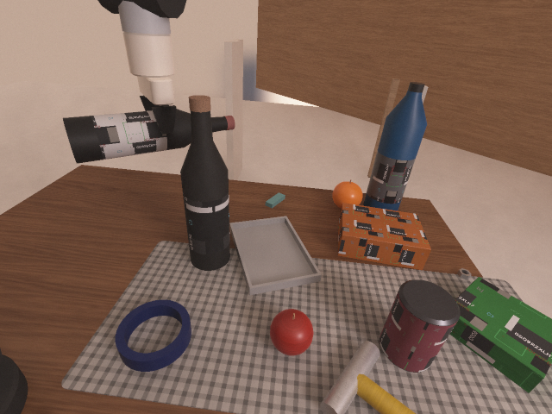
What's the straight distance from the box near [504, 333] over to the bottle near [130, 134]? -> 667 mm
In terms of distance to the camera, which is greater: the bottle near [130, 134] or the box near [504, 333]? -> the bottle
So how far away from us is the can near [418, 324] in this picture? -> 361 mm
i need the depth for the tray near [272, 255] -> 589 mm
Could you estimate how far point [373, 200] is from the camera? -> 739 mm
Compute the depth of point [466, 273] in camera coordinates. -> 580 mm
